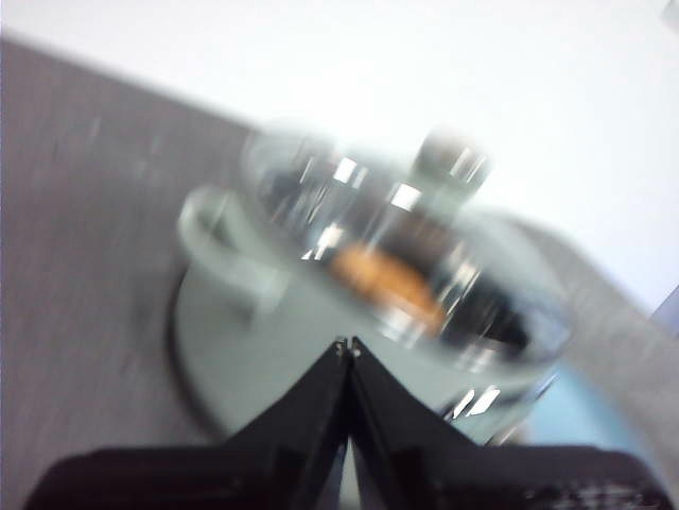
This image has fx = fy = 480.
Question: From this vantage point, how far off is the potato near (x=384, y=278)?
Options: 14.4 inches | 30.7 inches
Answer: 14.4 inches

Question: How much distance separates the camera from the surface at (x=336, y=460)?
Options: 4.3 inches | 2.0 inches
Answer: 4.3 inches

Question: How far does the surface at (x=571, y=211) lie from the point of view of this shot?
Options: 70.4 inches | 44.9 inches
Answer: 44.9 inches

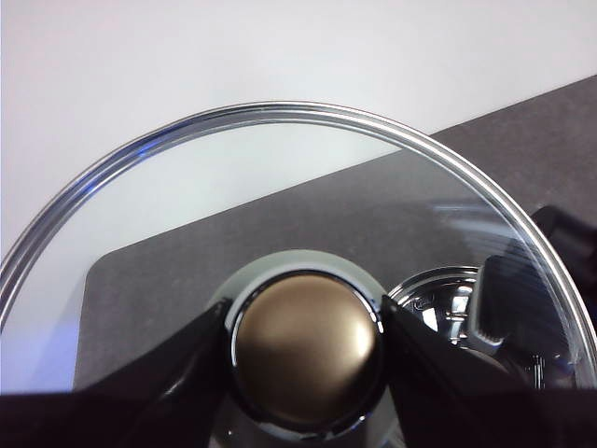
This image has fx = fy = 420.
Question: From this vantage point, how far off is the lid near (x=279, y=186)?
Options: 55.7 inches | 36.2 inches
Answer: 36.2 inches

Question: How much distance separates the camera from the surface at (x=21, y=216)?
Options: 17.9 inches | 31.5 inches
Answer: 31.5 inches

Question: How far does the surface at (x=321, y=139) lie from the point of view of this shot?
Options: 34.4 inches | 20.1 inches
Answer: 34.4 inches

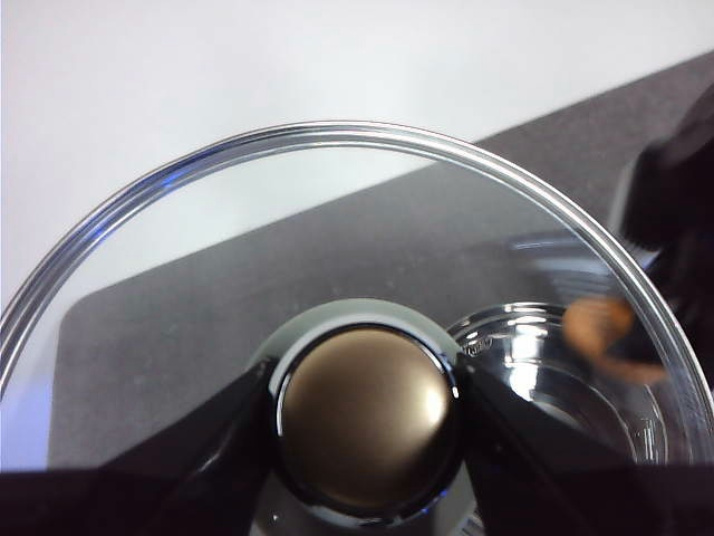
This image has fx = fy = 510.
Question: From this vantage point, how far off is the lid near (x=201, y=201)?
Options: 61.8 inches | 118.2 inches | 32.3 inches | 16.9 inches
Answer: 32.3 inches

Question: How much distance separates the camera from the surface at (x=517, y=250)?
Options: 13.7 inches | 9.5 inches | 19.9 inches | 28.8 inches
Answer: 28.8 inches

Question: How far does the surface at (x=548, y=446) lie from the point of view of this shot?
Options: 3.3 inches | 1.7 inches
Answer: 3.3 inches

